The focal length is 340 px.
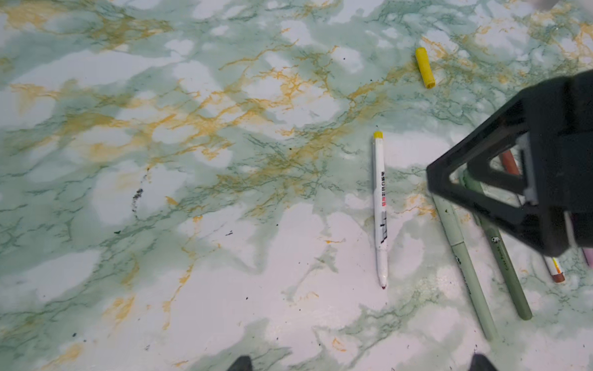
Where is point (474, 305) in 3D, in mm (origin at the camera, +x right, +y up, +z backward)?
(153, -96, -264)

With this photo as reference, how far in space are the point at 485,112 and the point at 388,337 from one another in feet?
0.80

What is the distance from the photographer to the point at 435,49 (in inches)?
13.97

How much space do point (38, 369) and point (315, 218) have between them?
0.18m

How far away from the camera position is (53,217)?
0.26 metres

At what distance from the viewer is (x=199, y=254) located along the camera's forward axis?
10.19 inches

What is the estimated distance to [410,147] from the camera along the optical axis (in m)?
0.31

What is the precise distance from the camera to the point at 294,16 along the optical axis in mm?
339

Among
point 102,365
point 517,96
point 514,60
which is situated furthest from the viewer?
point 514,60

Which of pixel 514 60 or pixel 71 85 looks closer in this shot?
pixel 71 85

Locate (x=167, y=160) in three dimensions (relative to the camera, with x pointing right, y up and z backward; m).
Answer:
(-0.094, 0.019, -0.278)

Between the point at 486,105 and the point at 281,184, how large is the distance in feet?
0.80

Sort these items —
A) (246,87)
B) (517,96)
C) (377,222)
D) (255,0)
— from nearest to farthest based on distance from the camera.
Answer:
(517,96) → (377,222) → (246,87) → (255,0)

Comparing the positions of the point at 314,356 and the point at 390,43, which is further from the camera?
the point at 390,43

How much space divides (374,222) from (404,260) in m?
0.04

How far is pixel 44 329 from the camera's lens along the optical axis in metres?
0.24

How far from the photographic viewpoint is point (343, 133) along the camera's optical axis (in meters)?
0.30

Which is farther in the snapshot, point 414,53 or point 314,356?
point 414,53

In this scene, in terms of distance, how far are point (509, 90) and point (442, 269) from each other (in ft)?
0.74

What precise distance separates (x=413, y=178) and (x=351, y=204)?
67mm

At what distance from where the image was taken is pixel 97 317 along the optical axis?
0.24m

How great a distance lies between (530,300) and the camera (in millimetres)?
277

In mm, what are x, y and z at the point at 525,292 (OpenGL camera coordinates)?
(213, -93, -278)
